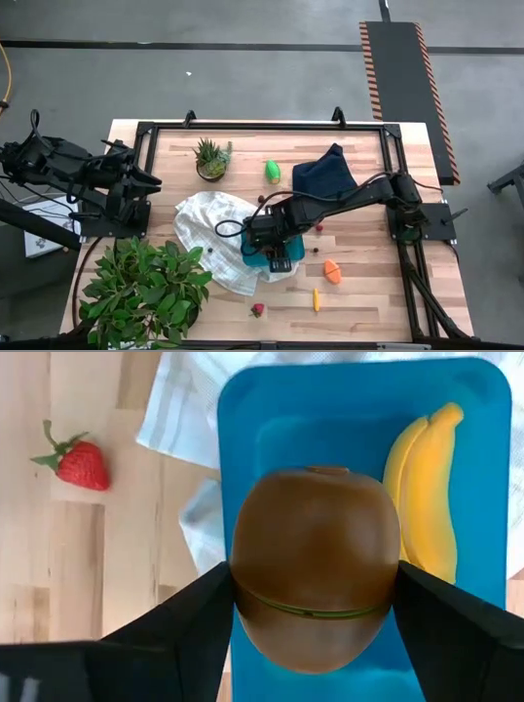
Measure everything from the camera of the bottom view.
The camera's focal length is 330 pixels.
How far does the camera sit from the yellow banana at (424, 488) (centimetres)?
The camera is 17.4cm from the yellow banana at (424, 488).

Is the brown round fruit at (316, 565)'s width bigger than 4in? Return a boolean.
False

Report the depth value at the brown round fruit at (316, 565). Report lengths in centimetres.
The depth is 8.4cm.

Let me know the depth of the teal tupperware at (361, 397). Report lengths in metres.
Estimated at 0.176m.

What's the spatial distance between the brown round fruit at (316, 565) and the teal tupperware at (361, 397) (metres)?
Somewhere around 0.125m.

